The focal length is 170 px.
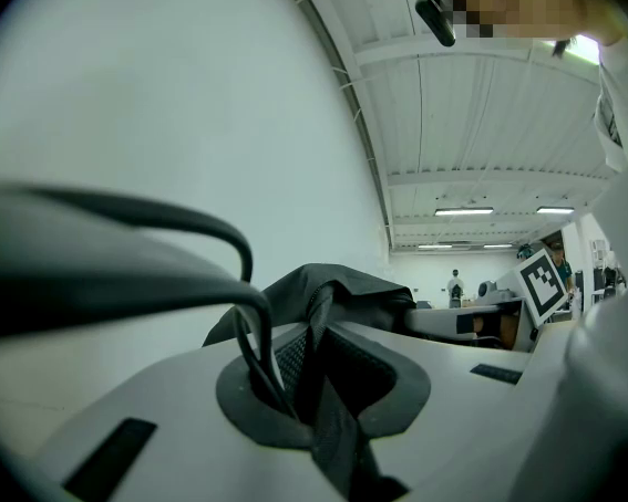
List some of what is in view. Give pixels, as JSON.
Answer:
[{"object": "black strap", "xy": [338, 437]}]

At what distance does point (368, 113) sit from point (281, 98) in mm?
1203

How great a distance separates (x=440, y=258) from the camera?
4708 millimetres

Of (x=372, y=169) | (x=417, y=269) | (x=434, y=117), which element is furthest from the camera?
(x=417, y=269)

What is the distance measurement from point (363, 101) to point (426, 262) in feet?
17.428

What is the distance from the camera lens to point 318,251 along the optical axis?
0.624 m

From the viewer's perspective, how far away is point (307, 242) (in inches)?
21.74

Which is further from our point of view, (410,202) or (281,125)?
(410,202)

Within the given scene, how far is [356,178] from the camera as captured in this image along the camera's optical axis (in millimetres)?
1216

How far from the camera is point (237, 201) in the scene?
0.299 meters

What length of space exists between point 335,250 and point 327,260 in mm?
103

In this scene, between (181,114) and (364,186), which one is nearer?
(181,114)

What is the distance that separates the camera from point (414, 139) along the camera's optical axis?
1531 mm

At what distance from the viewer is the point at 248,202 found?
0.325 metres

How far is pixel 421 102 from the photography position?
1061 mm

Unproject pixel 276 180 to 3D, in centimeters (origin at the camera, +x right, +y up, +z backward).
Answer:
(-9.7, 18.0, -40.0)

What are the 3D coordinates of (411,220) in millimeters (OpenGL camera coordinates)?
(2269, 691, -3525)

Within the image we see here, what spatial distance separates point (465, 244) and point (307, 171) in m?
5.891
